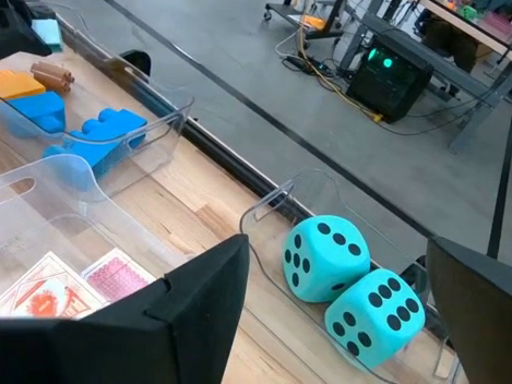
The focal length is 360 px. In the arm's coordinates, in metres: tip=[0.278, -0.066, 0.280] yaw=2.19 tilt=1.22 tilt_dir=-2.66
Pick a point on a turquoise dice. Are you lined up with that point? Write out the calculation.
Turquoise dice: at (358, 286)
Going straight down, the gripper lands: below the image
Offset right in the image ≈ 0.132 m
Offset up in the image ≈ 0.144 m
Image right, in the arm's axes = (cos(yaw), sin(yaw)) = (cos(2.19), sin(2.19)) = (-0.580, 0.814)
Image up, in the arm's axes = (-sin(yaw), cos(yaw)) = (-0.814, -0.580)
Move = offset right * image right + offset up * image up = 0.132 * (-0.580, 0.814) + 0.144 * (-0.814, -0.580) = (-0.194, 0.024) m
New position = tip + move = (0.278, -0.066) + (-0.194, 0.024) = (0.084, -0.042) m
Length of the move = sqrt((-0.194)^2 + 0.024^2) = 0.195 m
Lined up (within 0.02 m)? 0.195 >= 0.02, so no
